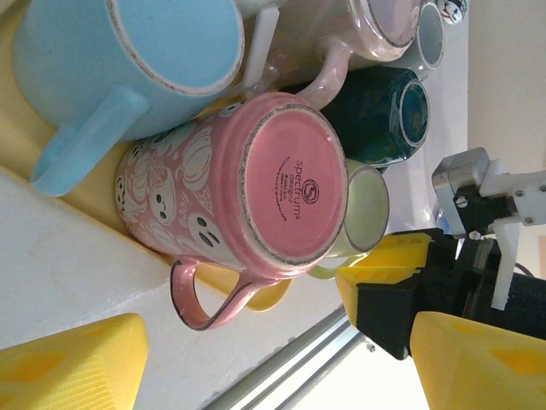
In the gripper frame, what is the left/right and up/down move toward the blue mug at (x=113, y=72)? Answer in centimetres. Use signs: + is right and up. (-6, +6)
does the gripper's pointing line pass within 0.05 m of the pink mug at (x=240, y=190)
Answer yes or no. yes
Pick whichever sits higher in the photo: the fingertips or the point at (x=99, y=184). the point at (x=99, y=184)
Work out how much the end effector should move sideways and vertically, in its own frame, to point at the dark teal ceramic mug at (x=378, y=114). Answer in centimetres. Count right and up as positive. (+7, +3)
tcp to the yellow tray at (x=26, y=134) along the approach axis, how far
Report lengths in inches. 4
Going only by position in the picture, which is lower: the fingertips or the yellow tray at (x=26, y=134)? the fingertips
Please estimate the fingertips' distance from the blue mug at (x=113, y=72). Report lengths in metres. 0.10
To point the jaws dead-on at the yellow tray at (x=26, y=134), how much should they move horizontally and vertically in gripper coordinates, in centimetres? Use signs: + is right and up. (-13, +3)
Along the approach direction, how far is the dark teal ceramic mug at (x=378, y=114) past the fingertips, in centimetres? 16
